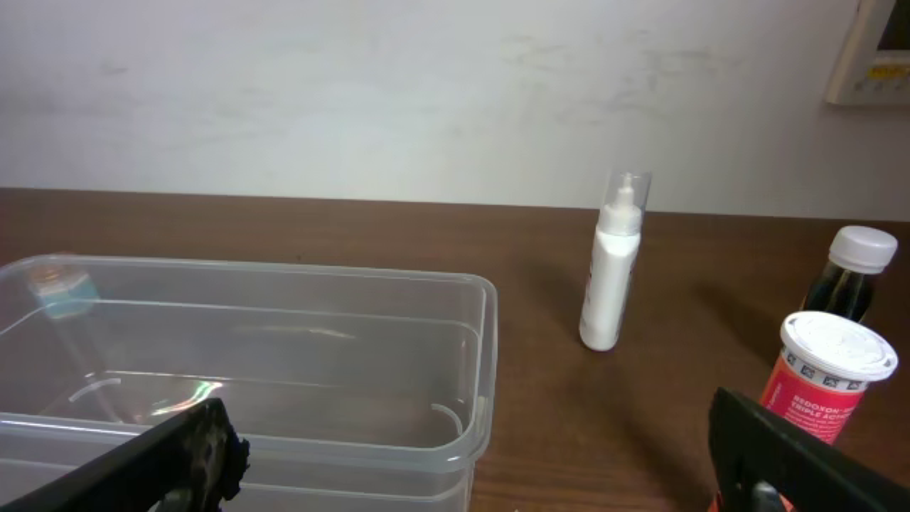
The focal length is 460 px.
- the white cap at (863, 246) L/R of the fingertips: Right.
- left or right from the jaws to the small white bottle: Right.
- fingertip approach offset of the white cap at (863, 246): 192 millimetres.
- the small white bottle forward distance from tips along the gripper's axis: 225 millimetres.
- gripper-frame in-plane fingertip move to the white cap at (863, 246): Right 257 millimetres, down 43 millimetres.
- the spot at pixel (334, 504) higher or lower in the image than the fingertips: Lower.
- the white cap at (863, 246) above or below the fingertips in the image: Above.
